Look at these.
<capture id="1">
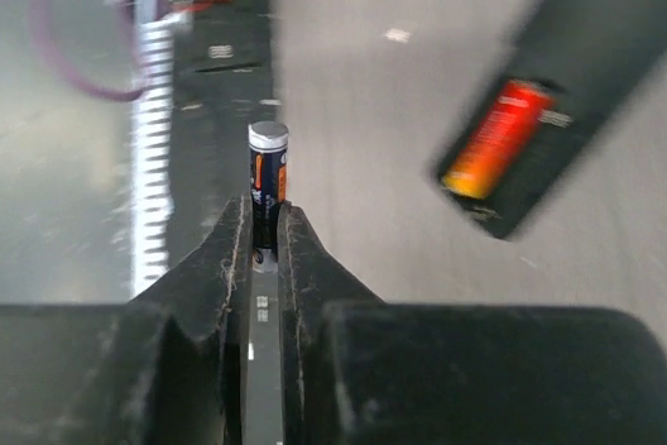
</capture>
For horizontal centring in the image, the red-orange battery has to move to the left.
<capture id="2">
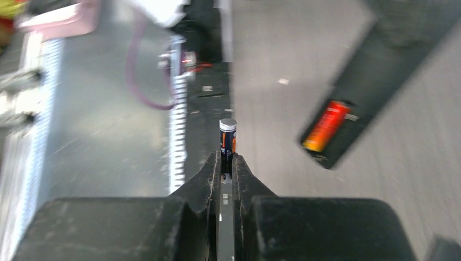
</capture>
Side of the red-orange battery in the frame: right.
